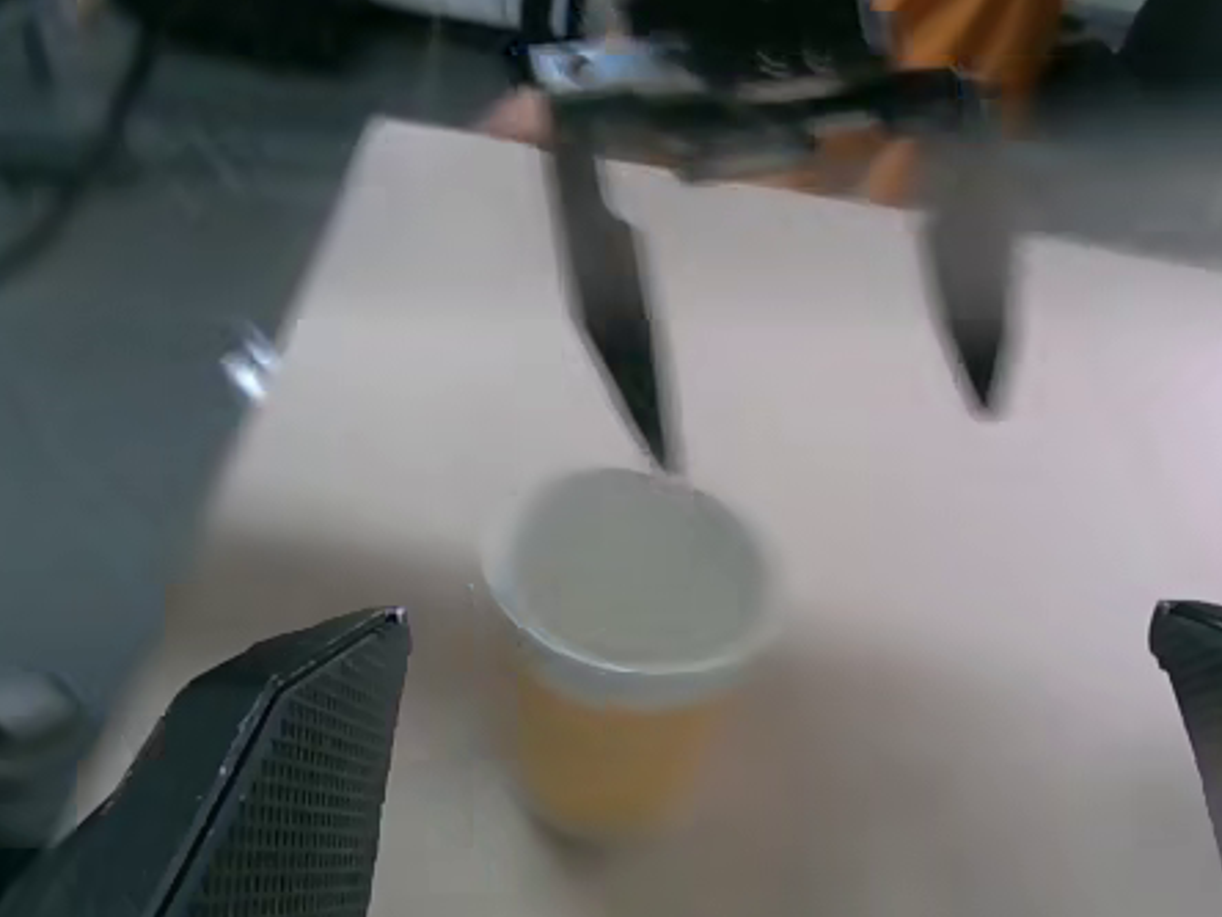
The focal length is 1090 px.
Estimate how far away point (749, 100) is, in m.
0.22
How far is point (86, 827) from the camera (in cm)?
6.5
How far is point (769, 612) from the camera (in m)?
0.26
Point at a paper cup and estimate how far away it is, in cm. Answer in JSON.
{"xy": [628, 582], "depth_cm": 29.5}
